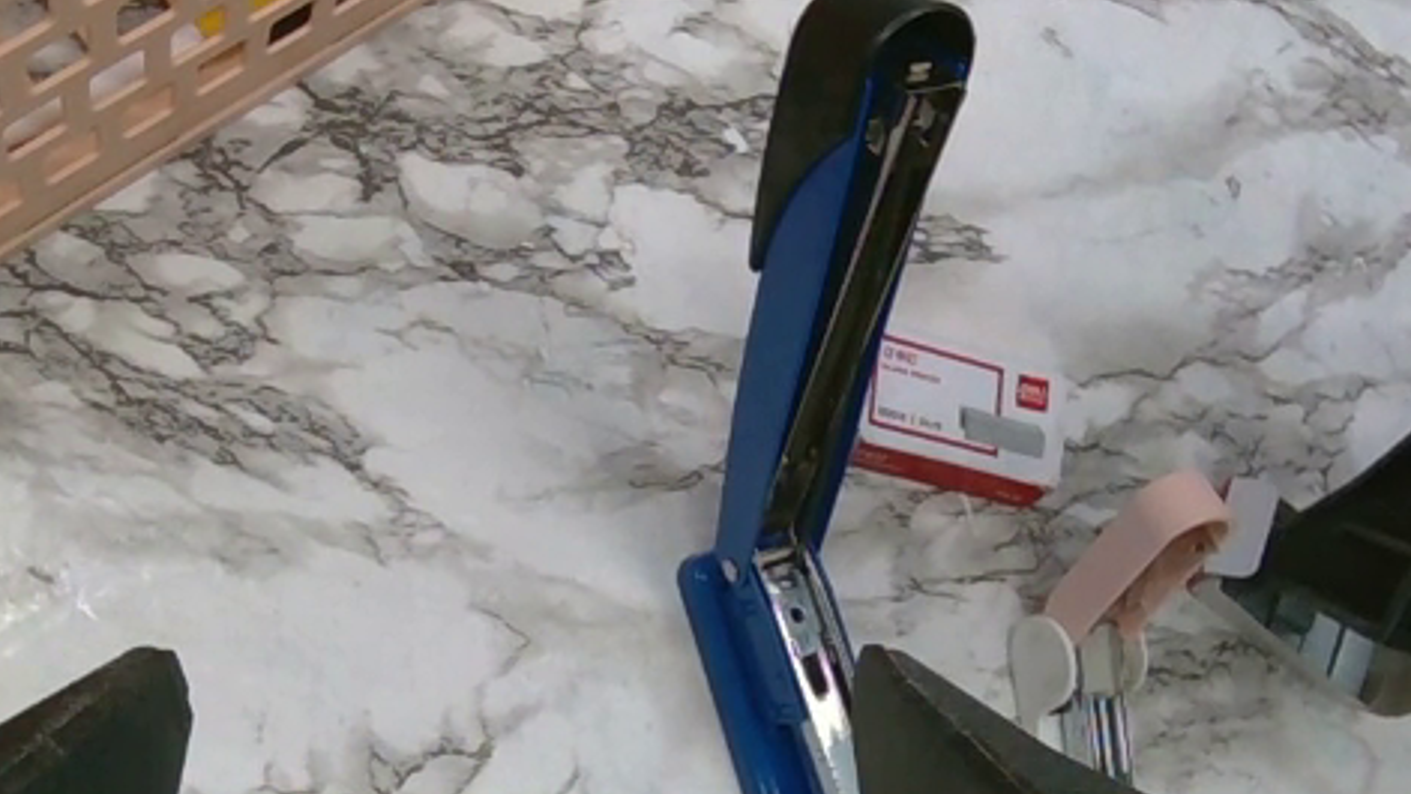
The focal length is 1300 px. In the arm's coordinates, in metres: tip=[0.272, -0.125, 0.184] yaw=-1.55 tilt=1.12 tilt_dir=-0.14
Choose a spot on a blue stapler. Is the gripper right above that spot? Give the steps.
Blue stapler: pixel (879, 49)
Where the gripper would land: (314, 748)
Error right in the picture ≈ 0.073 m
Error up in the picture ≈ 0.114 m
Picture right, in the arm's axes = (cos(yaw), sin(yaw)) = (cos(-1.55), sin(-1.55)) = (0.021, -1.000)
Picture up, in the arm's axes = (-sin(yaw), cos(yaw)) = (1.000, 0.021)
Move = error right × picture right + error up × picture up = 0.073 × (0.021, -1.000) + 0.114 × (1.000, 0.021) = (0.116, -0.071) m
Target = tip + move = (0.272, -0.125) + (0.116, -0.071) = (0.388, -0.196) m
Distance to move = √(0.116² + (-0.071)²) = 0.136 m
Lined up (within 0.02 m)? 0.136 ≥ 0.02, so no
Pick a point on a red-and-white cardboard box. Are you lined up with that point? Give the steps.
Red-and-white cardboard box: pixel (960, 423)
Where the gripper would land: (314, 748)
Error right in the picture ≈ 0.173 m
Error up in the picture ≈ 0.091 m
Picture right, in the arm's axes = (cos(yaw), sin(yaw)) = (cos(-1.55), sin(-1.55)) = (0.021, -1.000)
Picture up, in the arm's axes = (-sin(yaw), cos(yaw)) = (1.000, 0.021)
Move = error right × picture right + error up × picture up = 0.173 × (0.021, -1.000) + 0.091 × (1.000, 0.021) = (0.095, -0.171) m
Target = tip + move = (0.272, -0.125) + (0.095, -0.171) = (0.367, -0.296) m
Distance to move = √(0.095² + (-0.171)²) = 0.196 m
Lined up (within 0.02 m)? 0.196 ≥ 0.02, so no
